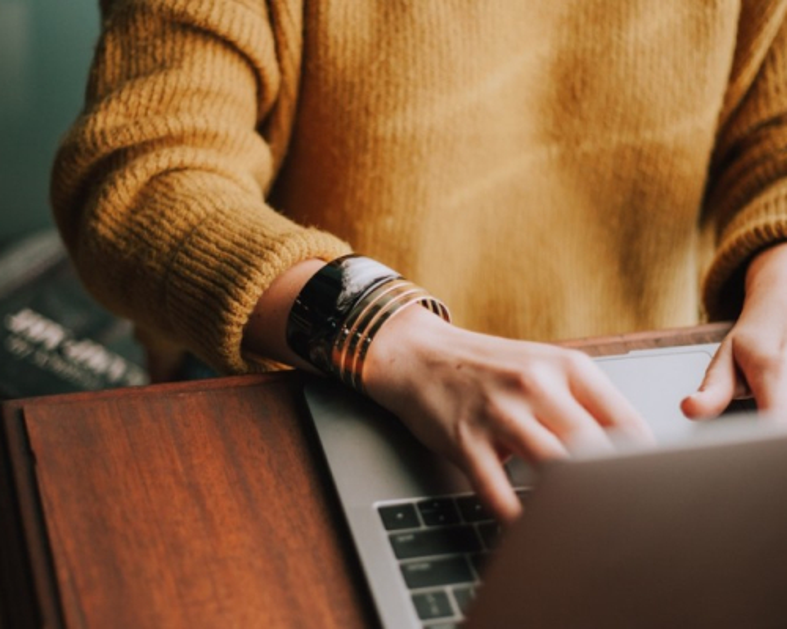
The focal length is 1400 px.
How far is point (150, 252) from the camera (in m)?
0.714
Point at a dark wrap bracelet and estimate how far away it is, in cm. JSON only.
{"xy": [331, 305], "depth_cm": 65.9}
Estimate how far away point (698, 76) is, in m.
0.872
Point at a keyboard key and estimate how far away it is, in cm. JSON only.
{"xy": [435, 541], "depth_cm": 57.3}
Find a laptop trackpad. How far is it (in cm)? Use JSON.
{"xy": [652, 390], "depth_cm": 66.8}
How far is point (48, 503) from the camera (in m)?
0.571
